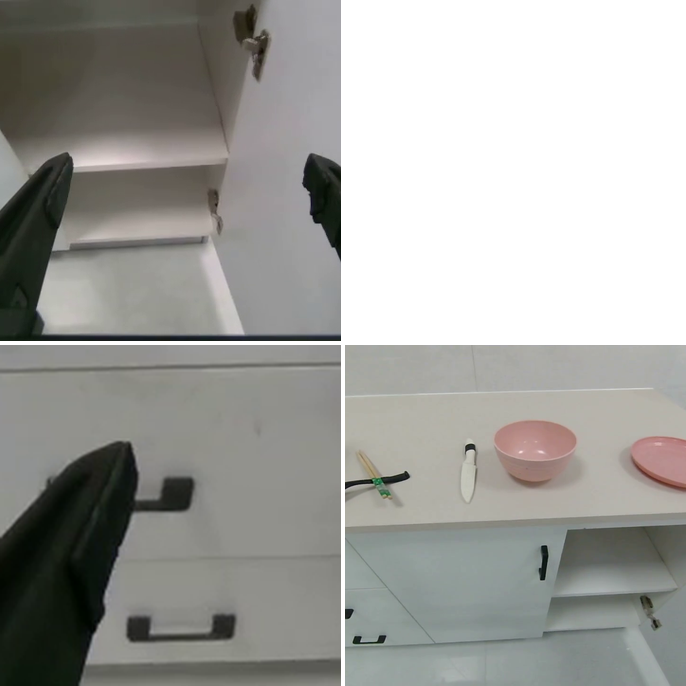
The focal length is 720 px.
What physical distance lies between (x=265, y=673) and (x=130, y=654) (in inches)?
6.94

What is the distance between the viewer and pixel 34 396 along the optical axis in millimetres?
462

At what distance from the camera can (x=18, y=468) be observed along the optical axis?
0.524m

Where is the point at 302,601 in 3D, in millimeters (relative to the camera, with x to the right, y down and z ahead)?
(118, 78, 633)

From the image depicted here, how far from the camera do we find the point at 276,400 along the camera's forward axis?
1.408 ft

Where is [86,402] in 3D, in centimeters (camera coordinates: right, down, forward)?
(-4.8, -6.9, 45.9)

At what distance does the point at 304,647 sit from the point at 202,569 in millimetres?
175

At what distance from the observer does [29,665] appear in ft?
0.298

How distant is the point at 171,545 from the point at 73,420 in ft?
0.482

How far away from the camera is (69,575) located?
0.104m

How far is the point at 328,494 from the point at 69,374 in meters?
0.190

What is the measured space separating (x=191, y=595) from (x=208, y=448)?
7.97 inches

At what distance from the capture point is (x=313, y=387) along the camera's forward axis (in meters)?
0.416

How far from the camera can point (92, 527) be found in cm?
10.9

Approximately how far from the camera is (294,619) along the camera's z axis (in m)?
0.662

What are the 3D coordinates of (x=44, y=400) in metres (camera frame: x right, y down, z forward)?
(-0.073, -0.070, 0.464)

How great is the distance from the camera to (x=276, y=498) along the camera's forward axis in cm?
51.0
